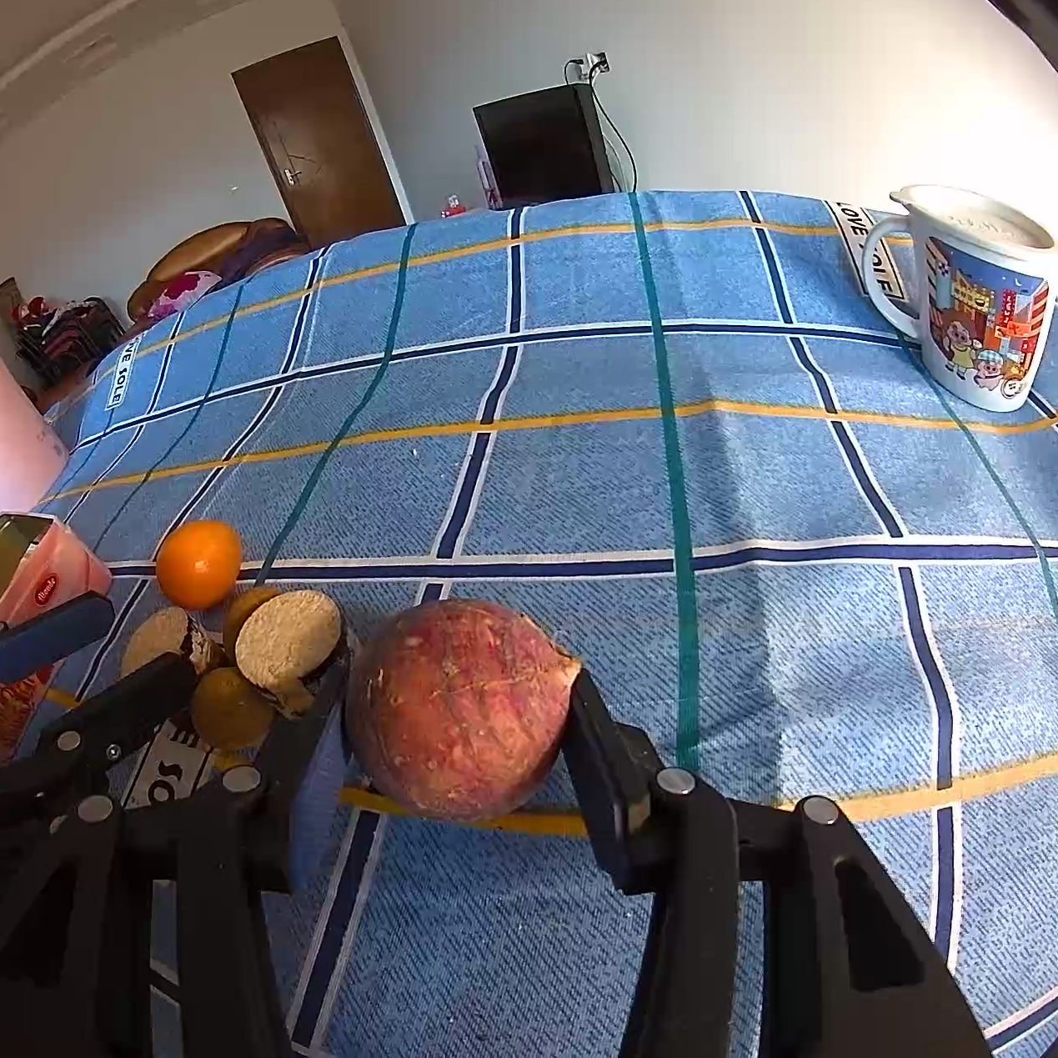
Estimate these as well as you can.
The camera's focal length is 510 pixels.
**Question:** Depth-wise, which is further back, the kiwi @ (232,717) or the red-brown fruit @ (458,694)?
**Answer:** Looks like the kiwi.

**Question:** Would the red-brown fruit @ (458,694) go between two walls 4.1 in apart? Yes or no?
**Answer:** Yes

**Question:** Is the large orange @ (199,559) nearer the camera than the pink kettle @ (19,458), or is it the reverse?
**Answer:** The large orange is closer.

